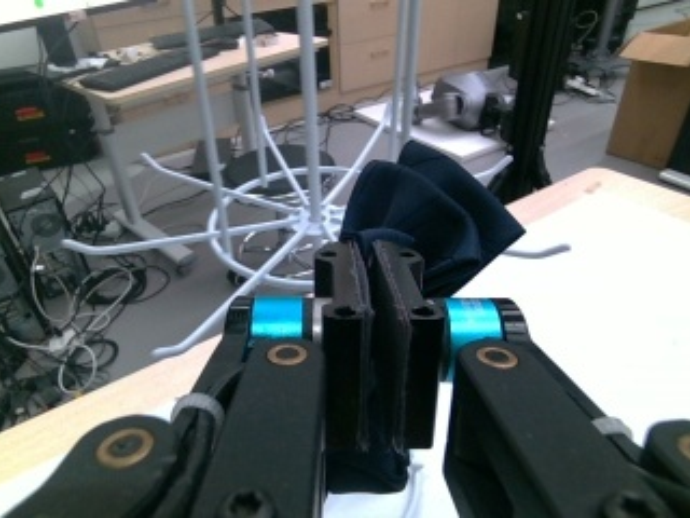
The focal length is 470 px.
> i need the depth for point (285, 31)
2.45 meters
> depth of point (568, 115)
2.76 meters
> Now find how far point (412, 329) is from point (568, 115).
3.08 meters
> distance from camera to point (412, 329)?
0.08 meters
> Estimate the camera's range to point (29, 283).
1.28 meters
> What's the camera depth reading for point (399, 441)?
0.09 meters
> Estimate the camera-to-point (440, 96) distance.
2.46 meters
